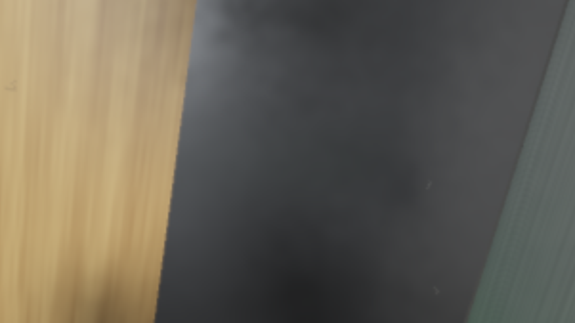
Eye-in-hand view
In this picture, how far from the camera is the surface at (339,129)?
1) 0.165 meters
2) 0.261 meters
1)
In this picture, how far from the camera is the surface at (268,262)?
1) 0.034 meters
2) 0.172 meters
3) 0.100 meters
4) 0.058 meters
2)
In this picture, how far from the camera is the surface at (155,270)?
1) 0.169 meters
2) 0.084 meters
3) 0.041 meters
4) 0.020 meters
1)
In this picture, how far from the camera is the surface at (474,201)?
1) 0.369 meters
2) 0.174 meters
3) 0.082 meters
2)
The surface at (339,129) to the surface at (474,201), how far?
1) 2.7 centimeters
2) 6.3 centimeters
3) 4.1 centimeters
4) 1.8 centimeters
3)
